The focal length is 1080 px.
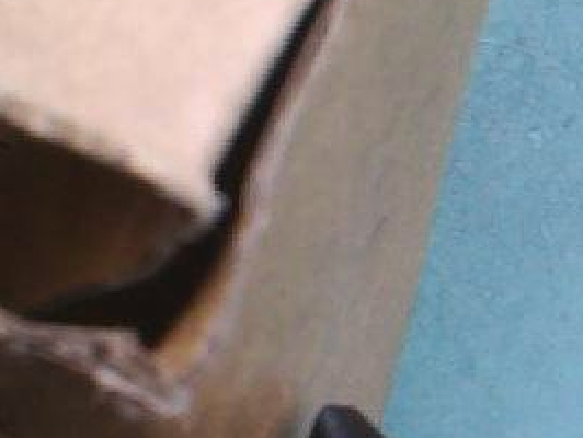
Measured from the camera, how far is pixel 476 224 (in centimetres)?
26.9

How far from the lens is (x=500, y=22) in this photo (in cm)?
28.8

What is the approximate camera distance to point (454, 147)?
10.87 inches

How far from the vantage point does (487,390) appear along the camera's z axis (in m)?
0.256

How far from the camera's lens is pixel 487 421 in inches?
9.97

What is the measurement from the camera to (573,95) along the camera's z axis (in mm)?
281

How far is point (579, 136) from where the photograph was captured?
27.7 centimetres

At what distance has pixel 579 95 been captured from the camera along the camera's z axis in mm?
281

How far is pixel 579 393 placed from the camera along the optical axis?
25.6cm
